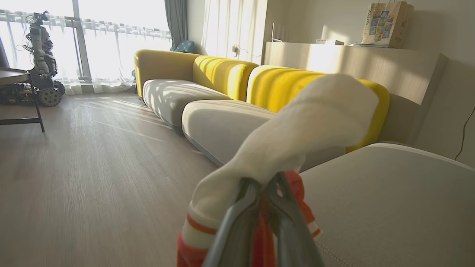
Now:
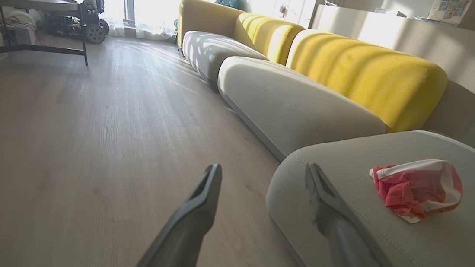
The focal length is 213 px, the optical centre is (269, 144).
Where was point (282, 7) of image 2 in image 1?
[234, 47]
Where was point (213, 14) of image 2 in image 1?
[169, 61]
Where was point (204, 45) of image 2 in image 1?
[163, 93]
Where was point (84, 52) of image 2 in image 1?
[39, 119]
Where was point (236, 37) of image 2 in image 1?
[195, 79]
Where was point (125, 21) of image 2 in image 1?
[81, 78]
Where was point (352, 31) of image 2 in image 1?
[300, 62]
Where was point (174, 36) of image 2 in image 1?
[134, 86]
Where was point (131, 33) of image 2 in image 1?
[88, 89]
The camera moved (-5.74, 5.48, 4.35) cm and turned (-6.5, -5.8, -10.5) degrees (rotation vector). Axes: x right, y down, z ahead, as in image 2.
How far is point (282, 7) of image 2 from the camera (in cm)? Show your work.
In image 1: (234, 47)
Lens distortion: small
With the camera's turn undone = (234, 47) rotated by (6.5, 5.8, 10.5) degrees = (276, 14)
Disparity in y = 14 - 7 = 7 px, too small to triangulate
Depth by eye ≈ 228.9 cm
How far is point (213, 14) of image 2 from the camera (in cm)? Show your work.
In image 1: (169, 61)
Lens distortion: small
With the camera's turn undone = (169, 61) rotated by (6.5, 5.8, 10.5) degrees = (208, 20)
Disparity in y = 20 - 14 = 6 px, too small to triangulate
Depth by eye ≈ 240.8 cm
